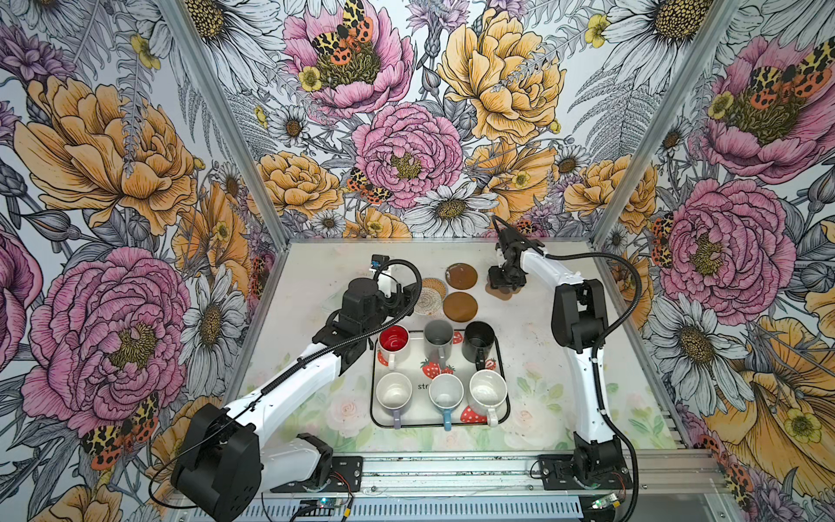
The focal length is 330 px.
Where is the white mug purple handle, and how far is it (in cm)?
(394, 390), 86.6 cm
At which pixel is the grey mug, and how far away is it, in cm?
(438, 336), 91.0 cm
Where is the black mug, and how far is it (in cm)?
(478, 339), 94.8 cm
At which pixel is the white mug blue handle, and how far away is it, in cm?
(446, 393), 86.5 cm
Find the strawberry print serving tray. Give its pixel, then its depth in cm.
(419, 392), 87.8 cm
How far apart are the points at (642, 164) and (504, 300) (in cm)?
59.0
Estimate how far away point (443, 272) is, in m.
1.151
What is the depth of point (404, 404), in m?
0.768
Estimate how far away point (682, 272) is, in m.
0.876
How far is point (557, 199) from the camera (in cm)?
116.0
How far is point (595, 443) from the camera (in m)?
0.656
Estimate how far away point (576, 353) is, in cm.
65.4
